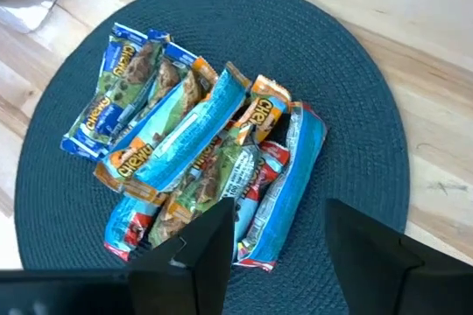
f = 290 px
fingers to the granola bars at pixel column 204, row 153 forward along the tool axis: 12.4 centimetres
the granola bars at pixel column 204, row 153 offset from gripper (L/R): left by 5.1 centimetres
